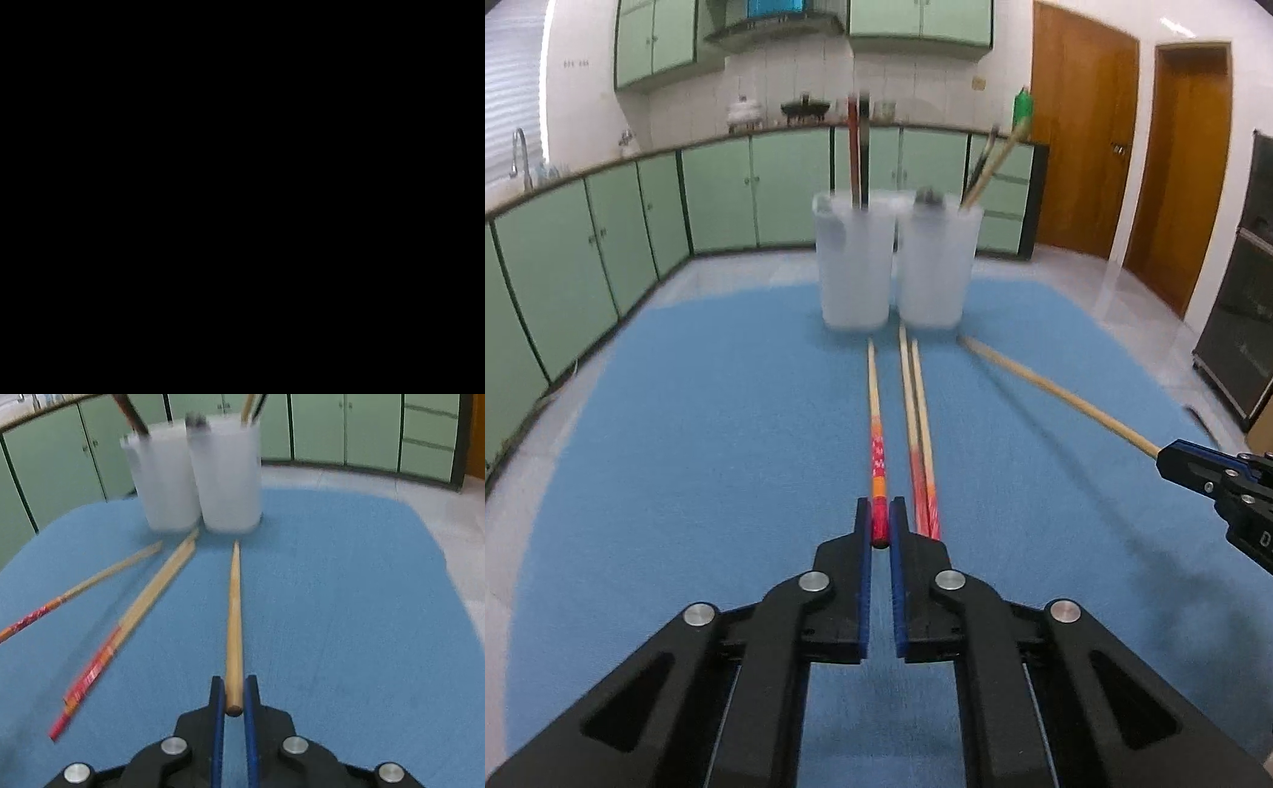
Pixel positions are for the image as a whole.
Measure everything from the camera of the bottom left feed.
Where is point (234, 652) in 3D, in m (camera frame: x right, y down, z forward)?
(-0.003, 0.028, 0.139)

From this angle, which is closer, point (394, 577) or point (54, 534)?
point (394, 577)

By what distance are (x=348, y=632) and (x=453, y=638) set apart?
0.091 m

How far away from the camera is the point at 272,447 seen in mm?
2013

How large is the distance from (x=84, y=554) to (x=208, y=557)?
0.173m

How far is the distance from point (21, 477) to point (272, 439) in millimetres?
1587

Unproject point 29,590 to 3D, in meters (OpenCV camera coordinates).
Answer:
(-0.261, -0.005, 0.317)

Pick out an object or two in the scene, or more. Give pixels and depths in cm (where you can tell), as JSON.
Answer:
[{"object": "plain wooden stick", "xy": [234, 612]}, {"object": "cups", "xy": [227, 477], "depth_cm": 30.4}]

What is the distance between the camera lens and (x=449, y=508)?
147.5 centimetres

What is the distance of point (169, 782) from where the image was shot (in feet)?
0.207

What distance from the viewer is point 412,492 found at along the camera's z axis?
1.641m

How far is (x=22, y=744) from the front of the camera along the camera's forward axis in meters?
0.164

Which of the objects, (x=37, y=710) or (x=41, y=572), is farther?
(x=41, y=572)

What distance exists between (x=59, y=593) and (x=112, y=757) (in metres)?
0.211

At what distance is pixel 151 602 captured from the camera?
0.873ft

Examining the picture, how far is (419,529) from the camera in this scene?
33.4 cm

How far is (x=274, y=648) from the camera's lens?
0.718 feet

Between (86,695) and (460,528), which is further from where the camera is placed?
(460,528)
